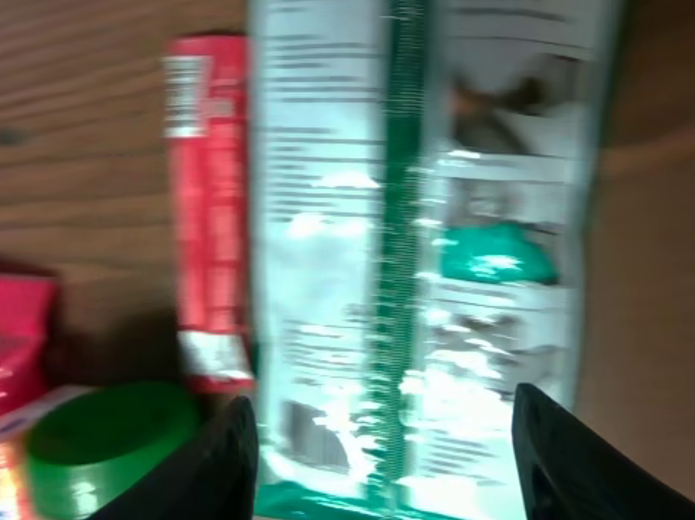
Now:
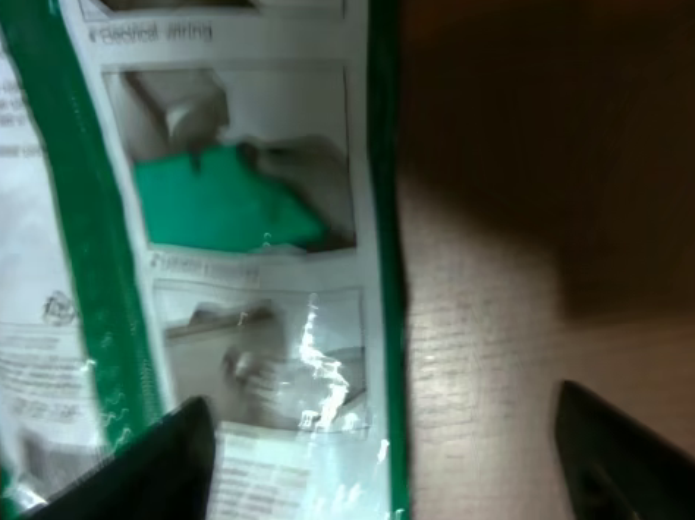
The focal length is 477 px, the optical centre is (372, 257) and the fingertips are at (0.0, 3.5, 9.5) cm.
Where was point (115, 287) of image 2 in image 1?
[406, 302]
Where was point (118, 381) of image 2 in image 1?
[384, 366]
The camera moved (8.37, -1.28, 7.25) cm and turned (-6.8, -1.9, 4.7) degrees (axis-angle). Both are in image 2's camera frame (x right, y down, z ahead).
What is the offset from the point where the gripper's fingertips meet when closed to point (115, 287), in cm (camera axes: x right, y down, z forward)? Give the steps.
Match in image 1: (406, 302)
Lens distortion: small
Corrected for the turn = (406, 302) rotated by (6.8, 1.9, -4.7) degrees = (423, 242)
Shift in x = 423 - 115 = 308 px
Pixels from centre = 423 - 372 = 51 px
Depth = (focal length * move right - pixels from centre * move ahead) / shift = (477 * 8.37 - 51 * 7.25) / 308 = (3992.49 - 369.75) / 308 = 3622.74 / 308 = 11.8 cm
Right of the camera = (x - centre x) * depth / focal length = (115 - 372) * 11.8 / 477 = -6.4 cm
Down from the camera = (y - centre y) * depth / focal length = (287 - 257) * 11.8 / 477 = 0.7 cm
Offset = (right, down, depth) - fingertips = (-6.4, 0.7, 11.8) - (0.0, 3.5, 9.5) = (-6.4, -2.8, 2.3) cm
Between the fingers? no
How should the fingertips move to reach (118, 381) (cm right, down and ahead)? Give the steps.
Match in image 1: (384, 366)
Lens distortion: small
Corrected for the turn = (384, 366) rotated by (6.8, 1.9, -4.7) degrees = (406, 306)
Shift in x = 406 - 118 = 288 px
Pixels from centre = 406 - 372 = 34 px
Depth = (focal length * move right - pixels from centre * move ahead) / shift = (477 * 8.37 - 34 * 7.25) / 288 = (3992.49 - 246.5) / 288 = 3745.99 / 288 = 13.0 cm
Right of the camera = (x - centre x) * depth / focal length = (118 - 372) * 13.0 / 477 = -6.9 cm
Down from the camera = (y - centre y) * depth / focal length = (381 - 257) * 13.0 / 477 = 3.4 cm
Offset = (right, down, depth) - fingertips = (-6.9, 3.4, 13.0) - (0.0, 3.5, 9.5) = (-6.9, -0.1, 3.5) cm
Between the fingers? no
